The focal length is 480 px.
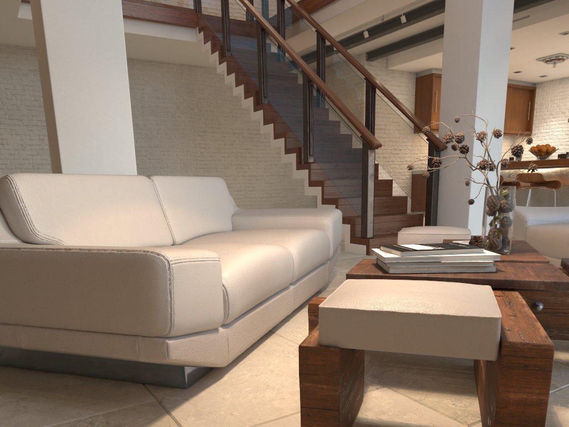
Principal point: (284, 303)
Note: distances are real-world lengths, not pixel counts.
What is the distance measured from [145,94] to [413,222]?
227 inches

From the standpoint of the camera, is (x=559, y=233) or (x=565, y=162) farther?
(x=565, y=162)

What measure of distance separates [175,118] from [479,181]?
19.9ft

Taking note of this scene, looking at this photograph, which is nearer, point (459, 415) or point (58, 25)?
point (459, 415)

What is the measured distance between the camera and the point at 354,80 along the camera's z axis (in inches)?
234

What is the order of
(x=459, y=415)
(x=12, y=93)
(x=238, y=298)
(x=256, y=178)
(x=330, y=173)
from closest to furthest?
1. (x=459, y=415)
2. (x=238, y=298)
3. (x=330, y=173)
4. (x=12, y=93)
5. (x=256, y=178)

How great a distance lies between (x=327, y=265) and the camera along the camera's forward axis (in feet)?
10.4

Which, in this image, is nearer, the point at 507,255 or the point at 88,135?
the point at 507,255

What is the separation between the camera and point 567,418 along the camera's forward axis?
56.2 inches

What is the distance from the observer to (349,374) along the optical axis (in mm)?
1304

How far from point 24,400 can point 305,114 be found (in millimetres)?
4554

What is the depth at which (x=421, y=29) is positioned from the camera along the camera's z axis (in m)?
7.70

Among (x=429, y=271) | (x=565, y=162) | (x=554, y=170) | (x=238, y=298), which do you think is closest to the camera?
(x=429, y=271)

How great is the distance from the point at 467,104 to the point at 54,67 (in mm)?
3702

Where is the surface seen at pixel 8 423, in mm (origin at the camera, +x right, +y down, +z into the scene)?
(-840, 365, 1475)

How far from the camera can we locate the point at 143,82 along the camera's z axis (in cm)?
851

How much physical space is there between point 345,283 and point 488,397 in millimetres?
481

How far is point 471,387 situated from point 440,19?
7360 millimetres

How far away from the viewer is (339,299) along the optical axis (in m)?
1.19

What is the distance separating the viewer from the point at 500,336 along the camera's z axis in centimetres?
107

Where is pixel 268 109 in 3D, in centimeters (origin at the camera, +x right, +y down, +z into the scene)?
(-20, -243, 606)

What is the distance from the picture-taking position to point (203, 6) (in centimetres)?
720

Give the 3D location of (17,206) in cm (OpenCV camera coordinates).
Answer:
(-97, -35, 176)
